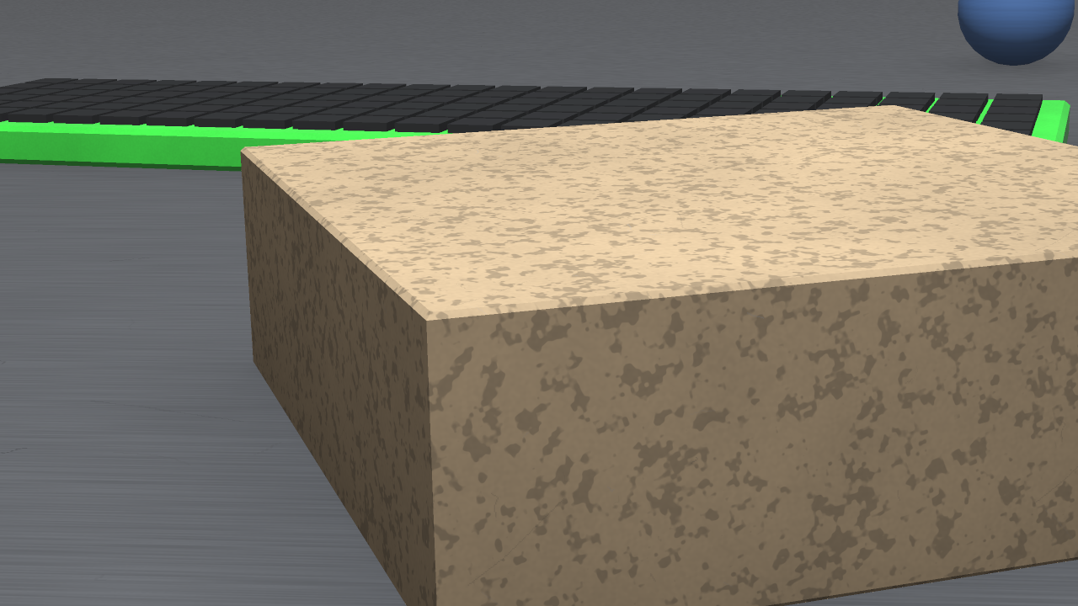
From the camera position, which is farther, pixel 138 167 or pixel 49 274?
pixel 138 167

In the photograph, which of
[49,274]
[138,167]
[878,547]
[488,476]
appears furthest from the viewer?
[138,167]

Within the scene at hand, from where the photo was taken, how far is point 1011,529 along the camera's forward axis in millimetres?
240

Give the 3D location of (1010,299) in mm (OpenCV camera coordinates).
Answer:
(63, -1, 232)

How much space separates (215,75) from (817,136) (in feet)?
2.033

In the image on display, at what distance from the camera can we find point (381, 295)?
23.0 centimetres

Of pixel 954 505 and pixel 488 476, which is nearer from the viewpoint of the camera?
pixel 488 476

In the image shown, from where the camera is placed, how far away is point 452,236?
0.828 feet

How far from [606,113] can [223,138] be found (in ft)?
0.434

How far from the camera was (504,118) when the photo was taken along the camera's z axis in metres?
0.593

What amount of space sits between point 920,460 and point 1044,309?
0.087 ft

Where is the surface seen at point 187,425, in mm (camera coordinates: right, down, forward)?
(-64, 22, 316)

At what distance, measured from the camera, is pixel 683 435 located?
221 mm

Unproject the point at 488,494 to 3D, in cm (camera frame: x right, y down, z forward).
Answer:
(-0.6, 2.4, 21.4)

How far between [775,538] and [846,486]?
12 millimetres

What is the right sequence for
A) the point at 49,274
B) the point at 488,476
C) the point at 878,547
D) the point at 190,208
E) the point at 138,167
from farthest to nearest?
the point at 138,167 → the point at 190,208 → the point at 49,274 → the point at 878,547 → the point at 488,476

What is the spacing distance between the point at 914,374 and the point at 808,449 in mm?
18

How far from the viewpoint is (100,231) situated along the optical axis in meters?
0.498

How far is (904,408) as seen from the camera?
0.230 metres

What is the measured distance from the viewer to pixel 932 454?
9.18 inches

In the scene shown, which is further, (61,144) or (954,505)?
(61,144)

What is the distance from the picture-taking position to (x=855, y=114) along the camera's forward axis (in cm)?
37.3

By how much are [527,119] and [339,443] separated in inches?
13.13
